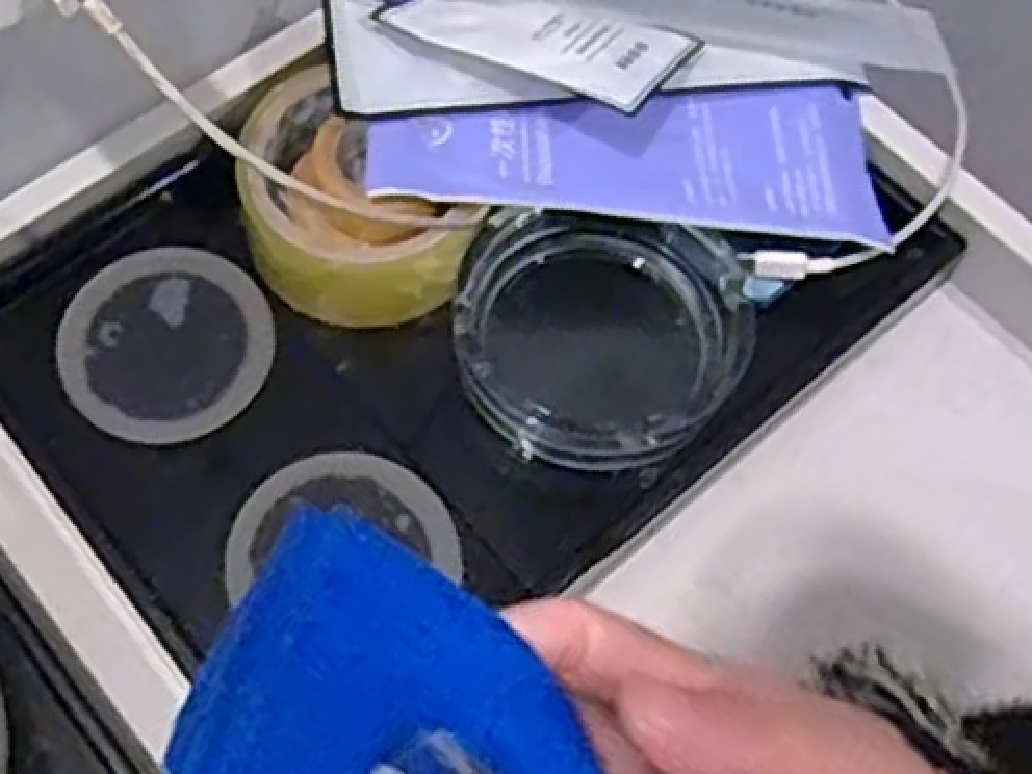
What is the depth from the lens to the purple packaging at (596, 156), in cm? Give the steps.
Edge pixels: (367, 130), (870, 176)
Real span parallel to the image plane ≈ 18.6 cm
Span in the image = √((870 − 367)² + (176 − 130)²) = 505 px
Focal length ≈ 1260 px
Distance = focal length × real span ÷ span in the image = 1260 × 18.6 ÷ 505 = 46.4 cm
